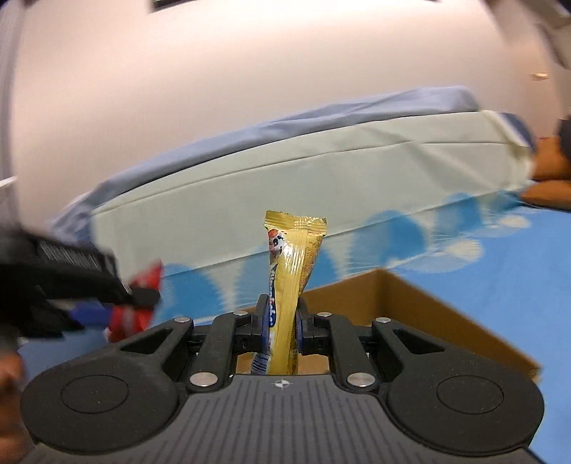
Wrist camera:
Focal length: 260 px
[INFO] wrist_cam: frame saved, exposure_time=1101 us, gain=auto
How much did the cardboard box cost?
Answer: Can't tell from the photo.
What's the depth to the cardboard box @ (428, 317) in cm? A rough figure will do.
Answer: 30
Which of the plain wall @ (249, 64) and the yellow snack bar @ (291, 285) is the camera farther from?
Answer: plain wall
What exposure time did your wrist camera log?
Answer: 1101 us
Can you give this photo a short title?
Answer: Robot Gripper at Work by a Sofa
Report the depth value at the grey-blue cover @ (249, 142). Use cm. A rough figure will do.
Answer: 70
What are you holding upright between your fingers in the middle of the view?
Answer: It's a shiny packet with yellow, white and blue on it.
